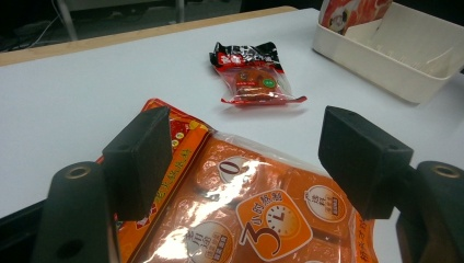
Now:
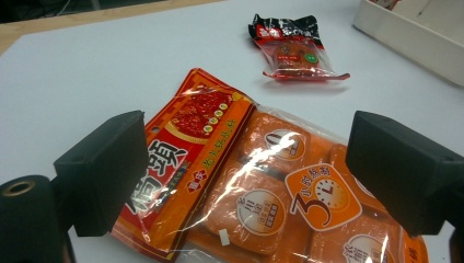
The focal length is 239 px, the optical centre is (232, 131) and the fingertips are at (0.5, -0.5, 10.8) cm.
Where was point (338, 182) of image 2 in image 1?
[290, 207]
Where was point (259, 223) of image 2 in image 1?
[207, 257]
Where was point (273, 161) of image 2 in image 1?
[225, 190]
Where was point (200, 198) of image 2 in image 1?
[147, 235]
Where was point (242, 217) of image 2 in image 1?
[189, 252]
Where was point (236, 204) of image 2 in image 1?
[184, 238]
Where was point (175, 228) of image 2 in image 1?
out of view
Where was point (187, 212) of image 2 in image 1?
[132, 250]
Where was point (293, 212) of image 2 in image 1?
[243, 242]
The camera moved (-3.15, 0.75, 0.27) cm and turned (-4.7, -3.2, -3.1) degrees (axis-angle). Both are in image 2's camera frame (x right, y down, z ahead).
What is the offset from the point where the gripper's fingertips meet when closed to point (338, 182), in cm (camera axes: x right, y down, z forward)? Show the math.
Same point in image 1: (290, 207)
Lens distortion: small
Corrected for the turn = (290, 207) rotated by (4.7, 3.2, 3.1) degrees = (299, 190)
Shift in x = 299 - 338 = -39 px
Pixels from centre = 299 - 232 = 67 px
Depth = (focal length * move right - pixels from centre * move ahead) / shift = (239 * (-3.15) - 67 * 0.27) / (-39) = (-752.85 - 18.09) / (-39) = -770.94 / (-39) = 19.8 cm
Right of the camera = (x - centre x) * depth / focal length = (338 - 232) * 19.8 / 239 = 8.8 cm
Down from the camera = (y - centre y) * depth / focal length = (182 - 131) * 19.8 / 239 = 4.2 cm
From the fingertips = (right, down, depth) - fingertips = (8.8, 4.2, 19.8) - (0.5, -0.5, 10.8) = (8.3, 4.7, 9.0) cm
Between the fingers? no
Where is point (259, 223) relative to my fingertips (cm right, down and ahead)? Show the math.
Same point in image 1: (207, 257)
Lens distortion: small
Corrected for the turn = (207, 257) rotated by (4.7, 3.2, 3.1) degrees = (215, 231)
Shift in x = 215 - 259 = -44 px
Pixels from centre = 215 - 232 = -17 px
Depth = (focal length * move right - pixels from centre * move ahead) / shift = (239 * (-3.15) - (-17) * 0.27) / (-44) = (-752.85 - (-4.59)) / (-44) = -748.26 / (-44) = 17.0 cm
Right of the camera = (x - centre x) * depth / focal length = (259 - 232) * 17.0 / 239 = 1.9 cm
Down from the camera = (y - centre y) * depth / focal length = (223 - 131) * 17.0 / 239 = 6.5 cm
From the fingertips = (right, down, depth) - fingertips = (1.9, 6.5, 17.0) - (0.5, -0.5, 10.8) = (1.4, 7.0, 6.2) cm
Between the fingers? no
